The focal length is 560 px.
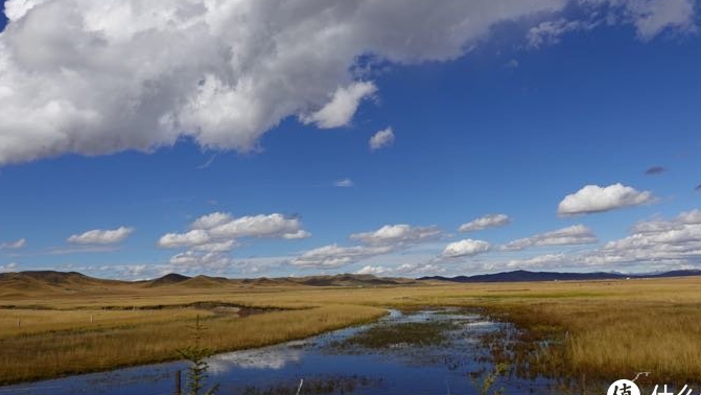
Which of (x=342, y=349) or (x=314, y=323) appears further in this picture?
(x=314, y=323)

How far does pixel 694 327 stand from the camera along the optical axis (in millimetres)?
33058

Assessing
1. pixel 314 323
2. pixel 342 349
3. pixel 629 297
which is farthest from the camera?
pixel 629 297

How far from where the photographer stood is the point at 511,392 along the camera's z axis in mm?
24064

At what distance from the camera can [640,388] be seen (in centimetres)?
2351

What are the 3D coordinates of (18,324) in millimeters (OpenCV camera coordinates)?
(-32755, 12543, 55453)

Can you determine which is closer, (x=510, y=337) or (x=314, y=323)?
(x=510, y=337)

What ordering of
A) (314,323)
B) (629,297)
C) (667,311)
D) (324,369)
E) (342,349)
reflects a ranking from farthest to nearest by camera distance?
(629,297) → (314,323) → (667,311) → (342,349) → (324,369)

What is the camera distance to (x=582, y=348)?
98.3 feet

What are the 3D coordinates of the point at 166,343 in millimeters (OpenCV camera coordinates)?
(-13099, 10403, 40078)

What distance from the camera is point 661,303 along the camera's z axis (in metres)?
60.5

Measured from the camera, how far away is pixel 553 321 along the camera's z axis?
164ft

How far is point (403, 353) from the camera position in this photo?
121ft

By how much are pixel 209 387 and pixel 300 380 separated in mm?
4392

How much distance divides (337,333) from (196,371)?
42.5 m

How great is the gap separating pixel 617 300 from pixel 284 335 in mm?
46576

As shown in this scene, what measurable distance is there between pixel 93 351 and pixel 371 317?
35.8 metres

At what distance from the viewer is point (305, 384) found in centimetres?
2714

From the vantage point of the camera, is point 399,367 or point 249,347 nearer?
point 399,367

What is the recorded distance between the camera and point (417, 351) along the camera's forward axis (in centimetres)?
3762

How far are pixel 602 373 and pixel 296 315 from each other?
4234 cm

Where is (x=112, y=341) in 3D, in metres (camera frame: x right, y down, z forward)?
(-17.36, 10.49, 41.00)

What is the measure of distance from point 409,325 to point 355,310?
18768 millimetres
